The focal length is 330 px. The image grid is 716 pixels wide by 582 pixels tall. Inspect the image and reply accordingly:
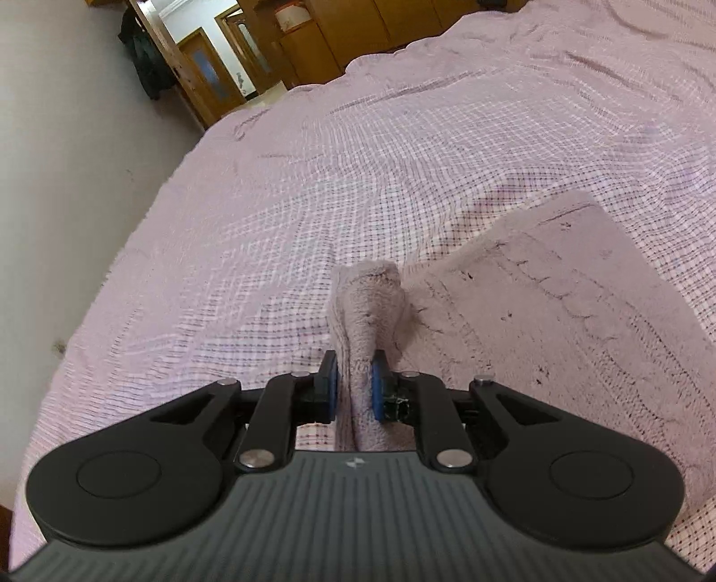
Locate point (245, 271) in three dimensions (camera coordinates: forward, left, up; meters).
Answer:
(0.348, 0.116, 0.014)

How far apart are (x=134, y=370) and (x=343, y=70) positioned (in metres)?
2.52

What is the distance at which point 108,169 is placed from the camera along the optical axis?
164.4 cm

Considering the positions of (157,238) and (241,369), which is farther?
(157,238)

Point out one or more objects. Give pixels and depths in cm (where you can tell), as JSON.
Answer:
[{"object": "checked bedspread", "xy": [358, 148], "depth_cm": 45.8}, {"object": "small pale pink knitted garment", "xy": [550, 313], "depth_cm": 18.4}, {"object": "white wall", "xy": [67, 156]}]

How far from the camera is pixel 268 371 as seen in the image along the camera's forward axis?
0.786 ft

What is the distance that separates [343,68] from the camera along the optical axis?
213.1 cm

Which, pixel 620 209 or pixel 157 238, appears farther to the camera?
pixel 157 238

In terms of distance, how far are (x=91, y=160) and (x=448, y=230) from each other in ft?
7.34

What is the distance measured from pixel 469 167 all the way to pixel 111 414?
479 millimetres

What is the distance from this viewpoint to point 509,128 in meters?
0.35

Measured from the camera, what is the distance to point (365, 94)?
2.209ft

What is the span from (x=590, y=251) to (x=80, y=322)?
1.95 m

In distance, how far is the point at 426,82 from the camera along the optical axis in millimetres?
589

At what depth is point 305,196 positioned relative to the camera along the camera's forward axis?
41.2cm

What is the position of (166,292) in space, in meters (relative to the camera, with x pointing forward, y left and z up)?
(0.399, 0.251, -0.010)

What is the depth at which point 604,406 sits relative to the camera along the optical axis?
132mm

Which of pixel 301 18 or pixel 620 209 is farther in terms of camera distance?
pixel 301 18
